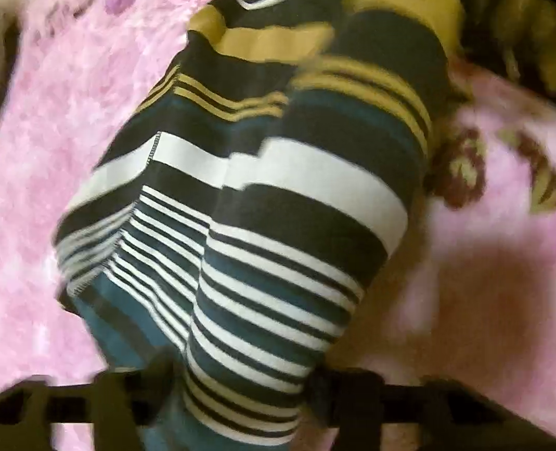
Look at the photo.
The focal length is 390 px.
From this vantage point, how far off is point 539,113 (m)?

Roughly 0.224 m.

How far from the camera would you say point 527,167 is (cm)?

Roughly 21.9 cm.

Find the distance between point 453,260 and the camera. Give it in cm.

Roughly 21.9 cm.

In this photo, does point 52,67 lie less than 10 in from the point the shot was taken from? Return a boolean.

False

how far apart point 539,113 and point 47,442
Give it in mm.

Roughly 313 mm.

